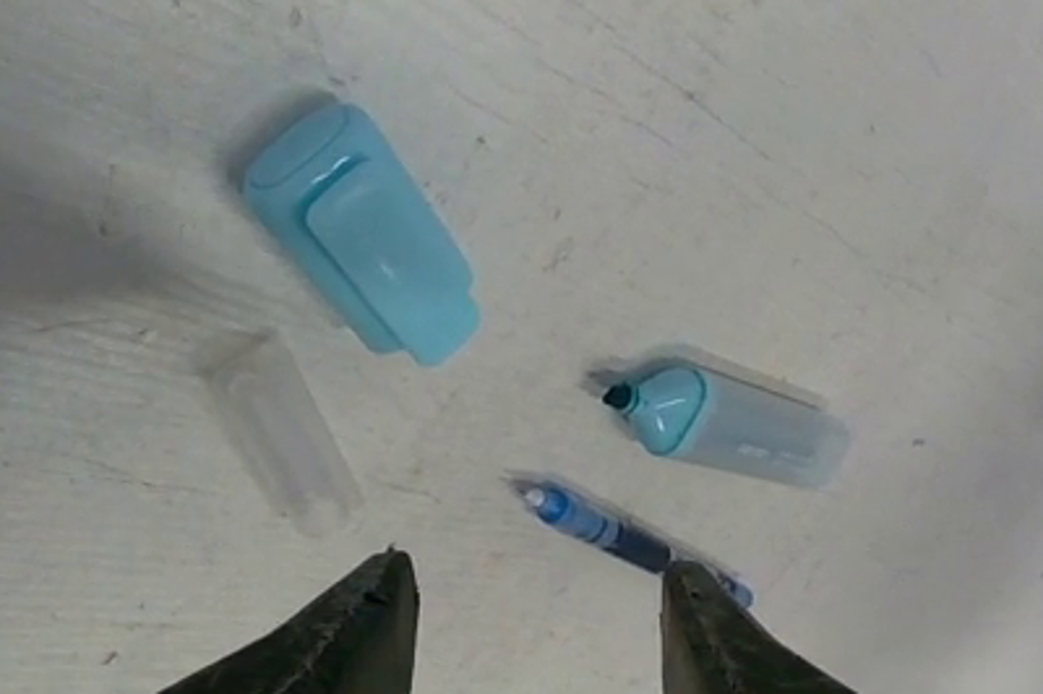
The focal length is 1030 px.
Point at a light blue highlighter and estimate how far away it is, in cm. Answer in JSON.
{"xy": [335, 194], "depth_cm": 15.3}
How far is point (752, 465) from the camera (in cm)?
27.3
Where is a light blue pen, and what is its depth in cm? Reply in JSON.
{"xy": [567, 510], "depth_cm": 24.4}
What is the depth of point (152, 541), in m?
0.19
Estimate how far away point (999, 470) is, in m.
0.42
